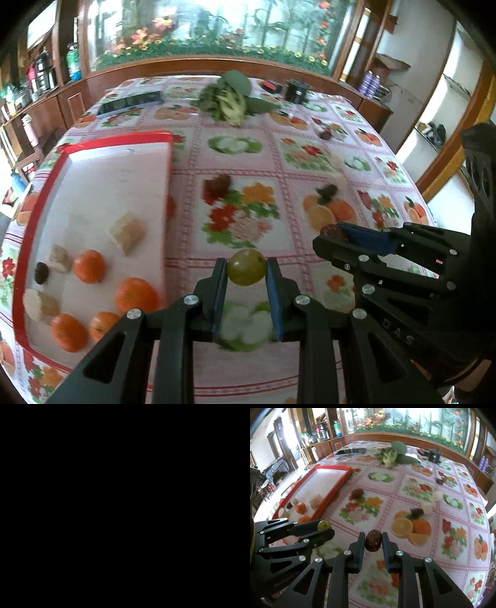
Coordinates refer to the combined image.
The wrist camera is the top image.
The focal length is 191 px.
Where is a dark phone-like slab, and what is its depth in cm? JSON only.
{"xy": [130, 104], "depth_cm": 32.0}
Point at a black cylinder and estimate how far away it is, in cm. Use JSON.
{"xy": [298, 90], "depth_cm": 42.3}
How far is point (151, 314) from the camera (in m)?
0.071
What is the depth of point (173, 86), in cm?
41.1
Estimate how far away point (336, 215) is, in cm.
24.0
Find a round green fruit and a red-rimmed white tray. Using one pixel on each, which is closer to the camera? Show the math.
Round green fruit: at (247, 267), depth ≈ 10.9 cm
Red-rimmed white tray: at (93, 146), depth ≈ 21.3 cm
Compare the depths: 10.9 < 21.3
Closer: round green fruit
